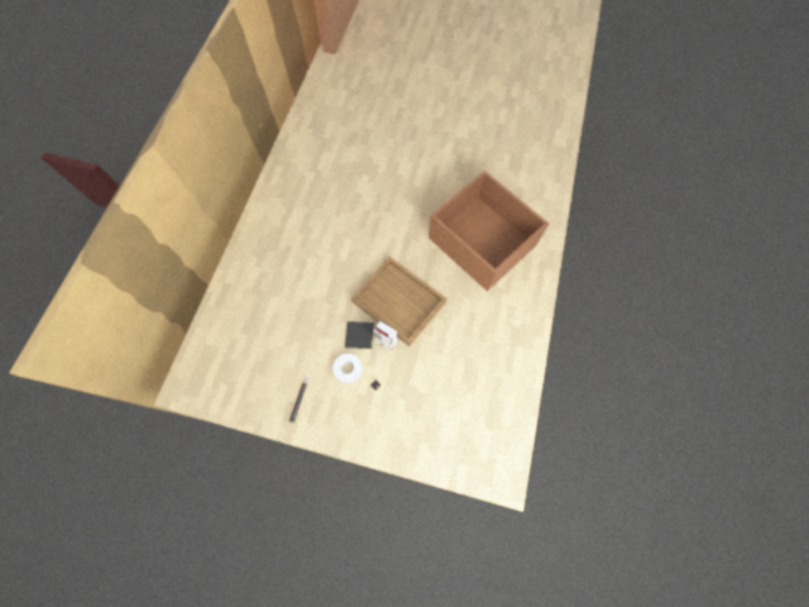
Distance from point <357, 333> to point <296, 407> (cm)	21.4
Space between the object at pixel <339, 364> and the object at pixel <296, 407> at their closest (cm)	5.8
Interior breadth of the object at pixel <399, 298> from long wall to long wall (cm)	12.7
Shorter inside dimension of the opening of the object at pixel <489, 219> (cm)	17.1
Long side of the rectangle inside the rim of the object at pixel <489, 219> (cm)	19.1
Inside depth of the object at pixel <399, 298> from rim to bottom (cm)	1.7
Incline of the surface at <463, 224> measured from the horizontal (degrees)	0
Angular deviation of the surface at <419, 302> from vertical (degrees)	90
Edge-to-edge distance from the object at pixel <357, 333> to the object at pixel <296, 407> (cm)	10.0
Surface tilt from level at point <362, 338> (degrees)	0
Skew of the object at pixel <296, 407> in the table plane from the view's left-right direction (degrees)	75
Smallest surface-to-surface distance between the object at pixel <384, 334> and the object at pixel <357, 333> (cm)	0.9
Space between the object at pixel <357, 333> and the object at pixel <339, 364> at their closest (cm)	1.8
